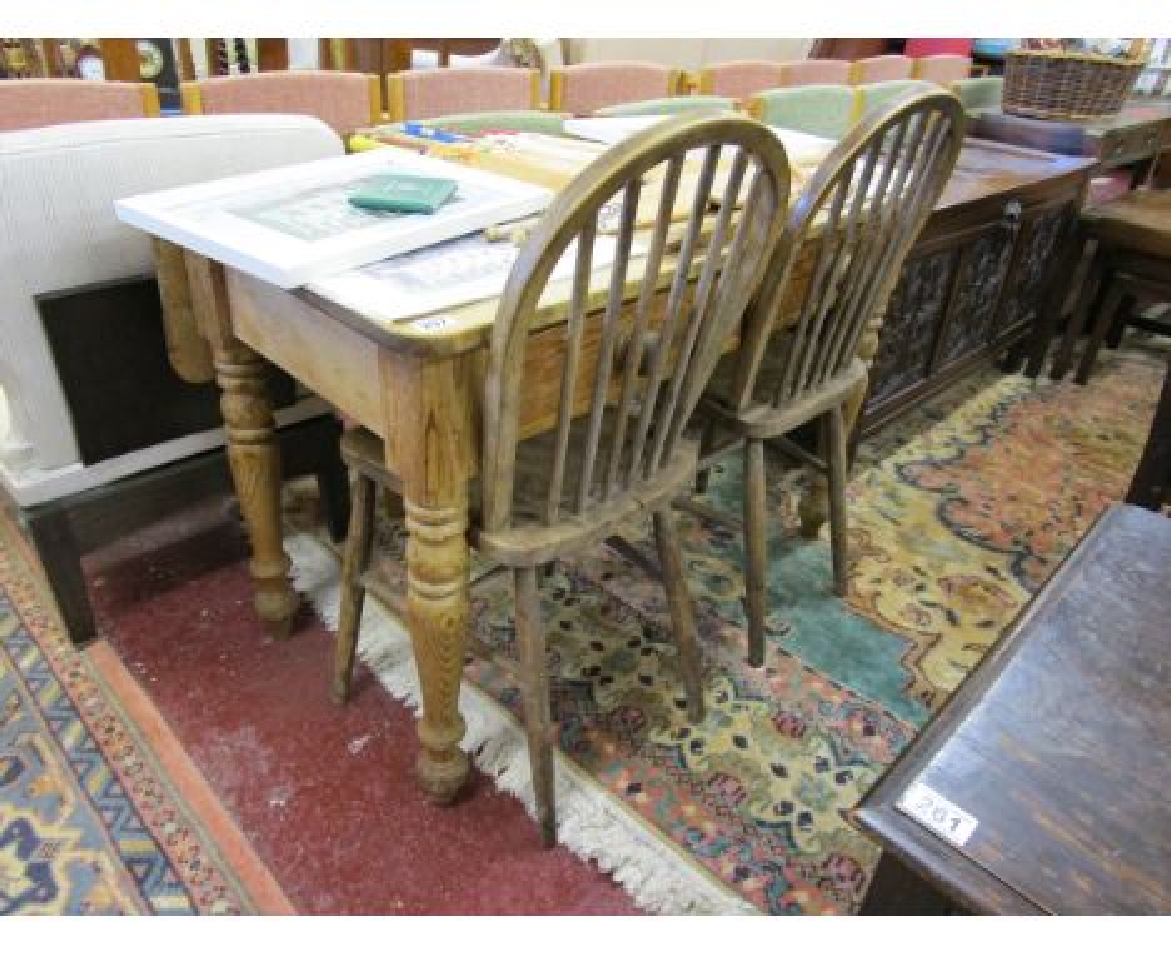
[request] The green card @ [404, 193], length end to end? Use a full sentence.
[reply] Lengthwise, the green card @ [404, 193] comes in at around 13 centimetres.
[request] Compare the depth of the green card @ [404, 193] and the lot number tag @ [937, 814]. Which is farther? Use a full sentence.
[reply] Measured from the camera, the farther of the green card @ [404, 193] and the lot number tag @ [937, 814] is the green card.
